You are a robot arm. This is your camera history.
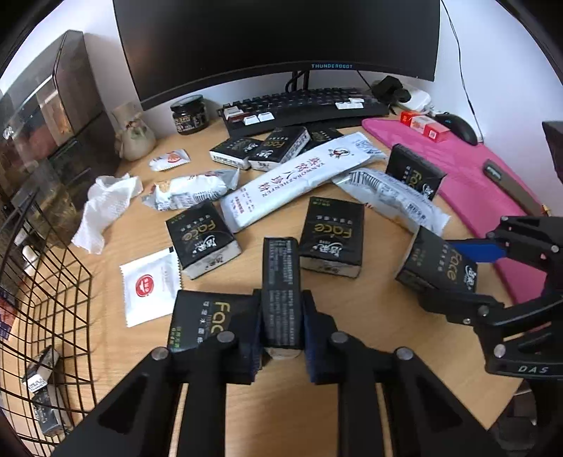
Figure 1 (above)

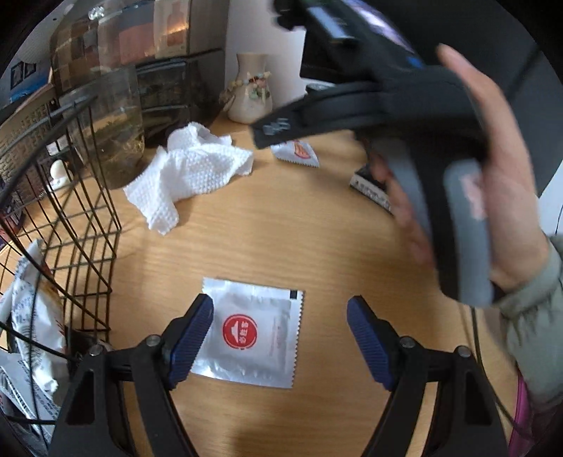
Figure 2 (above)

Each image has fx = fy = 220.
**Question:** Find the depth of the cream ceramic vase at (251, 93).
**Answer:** 0.249 m

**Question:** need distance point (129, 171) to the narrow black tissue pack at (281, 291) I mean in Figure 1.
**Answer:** 0.350 m

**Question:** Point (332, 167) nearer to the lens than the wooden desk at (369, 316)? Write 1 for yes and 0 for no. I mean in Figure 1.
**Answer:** 0

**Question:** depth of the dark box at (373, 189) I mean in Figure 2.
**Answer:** 0.196 m

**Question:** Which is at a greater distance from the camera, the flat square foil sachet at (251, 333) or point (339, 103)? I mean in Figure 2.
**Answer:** The flat square foil sachet at (251, 333)

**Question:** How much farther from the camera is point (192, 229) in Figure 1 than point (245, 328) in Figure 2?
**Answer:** 0.047 m

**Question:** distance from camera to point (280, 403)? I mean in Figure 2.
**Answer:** 0.098 m

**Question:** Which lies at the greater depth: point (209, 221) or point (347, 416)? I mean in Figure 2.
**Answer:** Point (209, 221)

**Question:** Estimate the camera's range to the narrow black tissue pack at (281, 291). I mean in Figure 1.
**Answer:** 0.105 m

